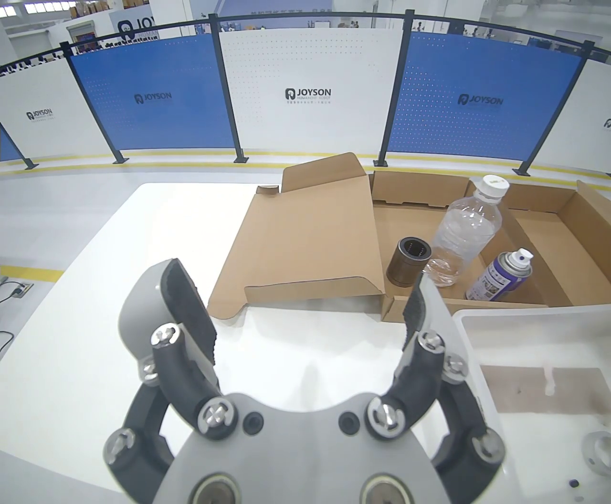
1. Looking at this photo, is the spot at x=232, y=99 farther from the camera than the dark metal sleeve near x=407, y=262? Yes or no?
yes
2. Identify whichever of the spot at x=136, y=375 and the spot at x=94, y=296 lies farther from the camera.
The farther one is the spot at x=94, y=296.
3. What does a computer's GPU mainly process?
Graphics and parallel calculations.
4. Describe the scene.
A two-fingered gripper reaches over a white table with an open cardboard box on it. The box holds a clear bottle, a spray can and a dark cylinder, and a white bin sits at the right. Blue and white partition panels stand in the background.
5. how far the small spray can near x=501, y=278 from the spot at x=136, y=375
About 20.1 in.
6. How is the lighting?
The scene is brightly and evenly lit.
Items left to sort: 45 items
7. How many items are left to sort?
There are 45 items left to sort.
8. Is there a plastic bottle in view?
Yes, a clear one.
